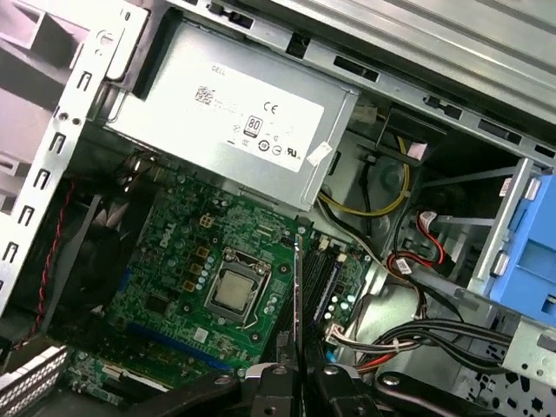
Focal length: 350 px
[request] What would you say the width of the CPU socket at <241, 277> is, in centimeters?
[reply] About 4.9cm
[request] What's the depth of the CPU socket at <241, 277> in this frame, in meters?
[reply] About 0.343m
